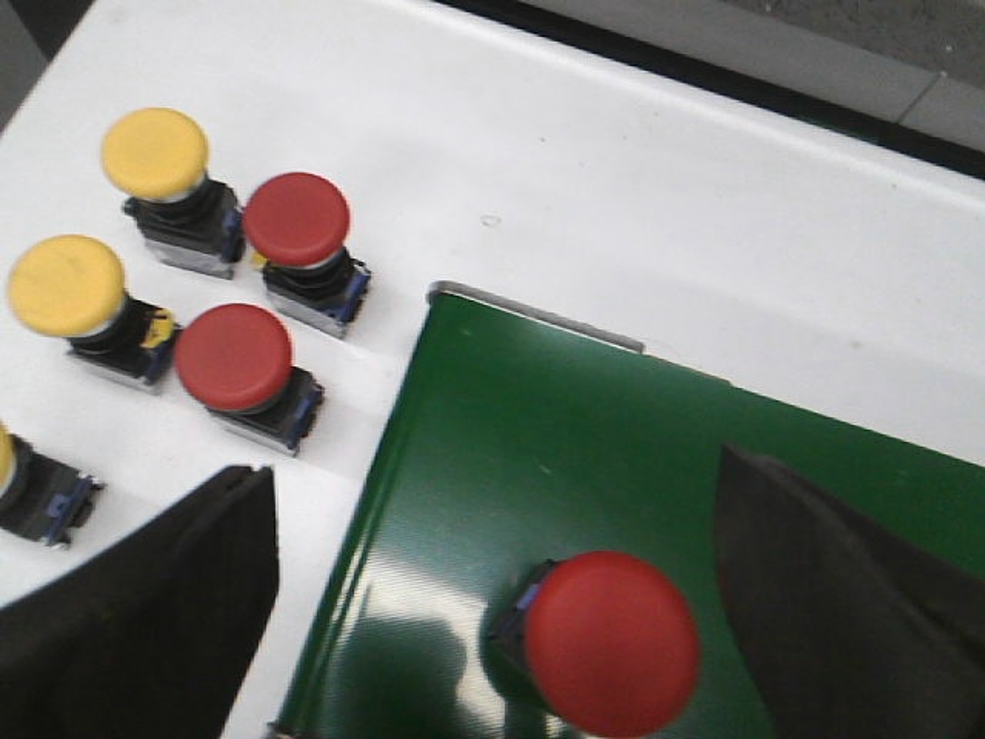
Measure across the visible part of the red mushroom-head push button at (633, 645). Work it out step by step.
Actual size ≈ 3.8 cm
Edges: (524, 645), (699, 645)
Size in pixels = 699 − 524 = 175 px
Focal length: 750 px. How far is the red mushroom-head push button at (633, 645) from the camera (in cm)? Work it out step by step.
Distance from the camera = focal length × actual size / size in pixels = 750 × 3.8 / 175 = 16.3 cm
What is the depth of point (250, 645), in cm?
10.3
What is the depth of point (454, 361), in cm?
26.5
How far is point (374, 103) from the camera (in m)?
0.39
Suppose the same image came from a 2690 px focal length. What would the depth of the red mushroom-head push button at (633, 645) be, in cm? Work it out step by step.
Distance from the camera = focal length × actual size / size in pixels = 2690 × 3.8 / 175 = 58.4 cm
